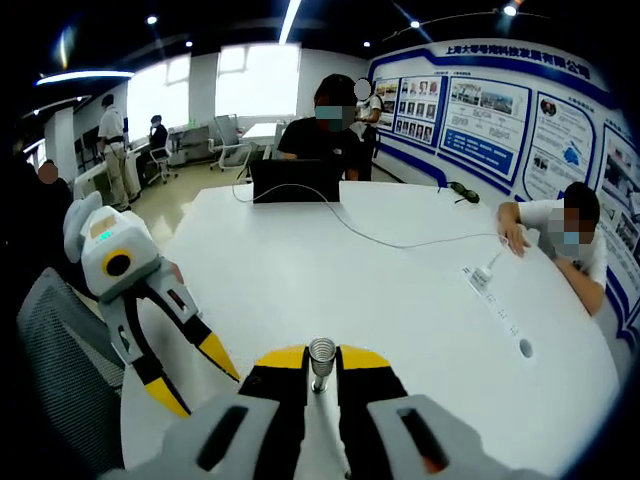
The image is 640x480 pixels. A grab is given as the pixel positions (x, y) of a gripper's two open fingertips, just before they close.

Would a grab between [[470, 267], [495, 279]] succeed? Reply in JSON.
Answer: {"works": true}

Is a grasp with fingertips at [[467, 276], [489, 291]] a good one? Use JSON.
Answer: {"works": true}

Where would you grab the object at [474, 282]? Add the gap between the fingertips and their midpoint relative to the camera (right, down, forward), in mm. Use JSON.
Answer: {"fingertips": [[472, 266], [494, 283]], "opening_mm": 58, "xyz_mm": [295, 52, 305]}

